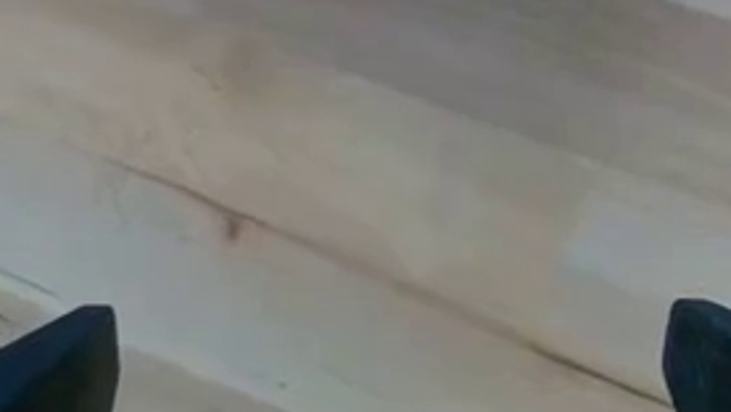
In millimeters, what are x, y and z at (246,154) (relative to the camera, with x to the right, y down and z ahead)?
(-32, -14, 232)

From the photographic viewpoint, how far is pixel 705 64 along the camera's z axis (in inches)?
8.55

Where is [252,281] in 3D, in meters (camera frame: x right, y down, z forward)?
(-0.031, 0.020, 0.231)

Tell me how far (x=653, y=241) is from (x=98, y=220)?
0.484 feet

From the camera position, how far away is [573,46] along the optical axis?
0.221m

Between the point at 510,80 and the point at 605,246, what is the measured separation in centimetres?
4.9

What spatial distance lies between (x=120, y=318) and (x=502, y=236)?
4.19 inches

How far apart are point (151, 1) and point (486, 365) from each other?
0.133 m

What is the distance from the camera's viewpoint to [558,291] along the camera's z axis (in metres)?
0.222

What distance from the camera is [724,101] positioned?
217 millimetres

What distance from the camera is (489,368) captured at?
0.224 m

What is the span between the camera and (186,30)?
0.233 m

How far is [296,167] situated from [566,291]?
0.077m

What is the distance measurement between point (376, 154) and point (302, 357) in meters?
0.058

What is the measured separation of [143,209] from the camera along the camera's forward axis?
0.772 feet

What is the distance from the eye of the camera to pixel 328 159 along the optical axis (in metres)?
0.229

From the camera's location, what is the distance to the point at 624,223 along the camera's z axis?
0.220 metres

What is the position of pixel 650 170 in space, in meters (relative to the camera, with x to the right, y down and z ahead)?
(0.071, -0.009, 0.219)
